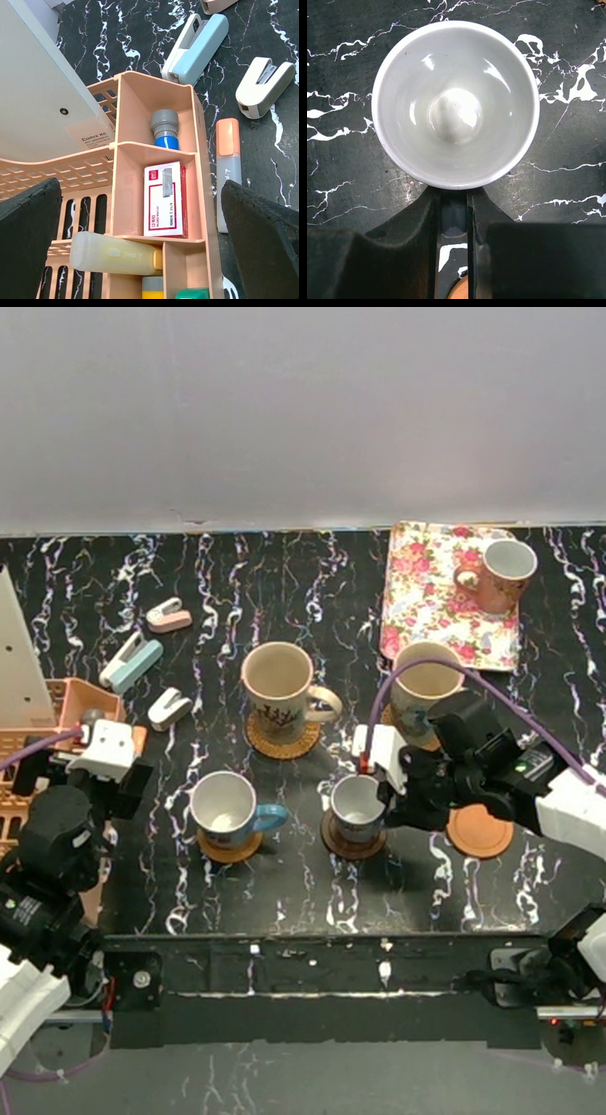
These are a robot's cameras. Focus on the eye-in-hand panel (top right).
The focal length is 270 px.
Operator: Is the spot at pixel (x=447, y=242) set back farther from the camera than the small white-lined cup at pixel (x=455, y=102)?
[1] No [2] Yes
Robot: 2
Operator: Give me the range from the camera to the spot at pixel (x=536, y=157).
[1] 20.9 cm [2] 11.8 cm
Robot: 1
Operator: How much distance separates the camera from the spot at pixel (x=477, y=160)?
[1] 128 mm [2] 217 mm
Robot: 1
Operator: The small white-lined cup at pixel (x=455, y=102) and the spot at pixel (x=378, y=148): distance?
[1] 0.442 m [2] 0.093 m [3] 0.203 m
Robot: 2
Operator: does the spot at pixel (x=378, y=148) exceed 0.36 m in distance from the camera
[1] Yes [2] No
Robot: 2
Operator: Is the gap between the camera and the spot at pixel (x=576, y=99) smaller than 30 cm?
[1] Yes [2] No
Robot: 1
